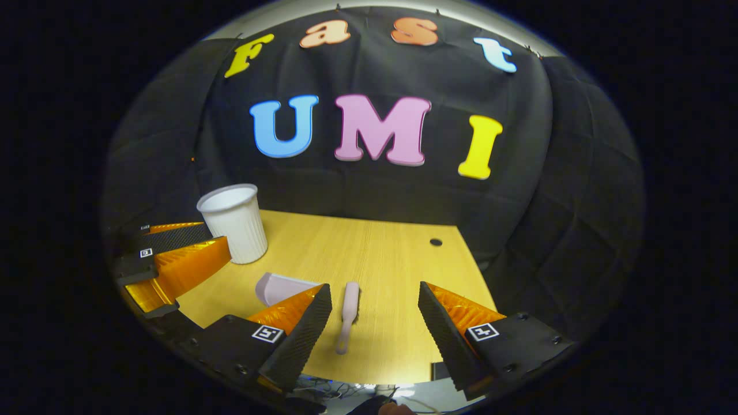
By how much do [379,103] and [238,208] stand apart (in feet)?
1.75

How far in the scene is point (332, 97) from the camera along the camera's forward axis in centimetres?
46.4

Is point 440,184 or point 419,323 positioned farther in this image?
point 440,184

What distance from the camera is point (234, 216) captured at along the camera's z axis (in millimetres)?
416

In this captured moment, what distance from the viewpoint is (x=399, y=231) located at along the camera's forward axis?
0.73 m

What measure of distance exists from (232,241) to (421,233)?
2.256ft

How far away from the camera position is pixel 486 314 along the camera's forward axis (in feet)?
0.25

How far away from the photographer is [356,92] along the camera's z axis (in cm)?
45.1

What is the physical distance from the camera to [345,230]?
2.349 ft

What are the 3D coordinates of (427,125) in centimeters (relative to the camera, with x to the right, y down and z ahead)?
(17.7, -30.5, 49.8)

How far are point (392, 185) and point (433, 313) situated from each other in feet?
1.91

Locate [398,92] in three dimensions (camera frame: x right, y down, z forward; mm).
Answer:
(83, -403, 439)

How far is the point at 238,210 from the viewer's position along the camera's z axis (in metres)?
0.42

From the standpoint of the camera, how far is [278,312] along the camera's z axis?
0.287 ft

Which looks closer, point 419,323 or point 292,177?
point 419,323

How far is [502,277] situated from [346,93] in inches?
44.98
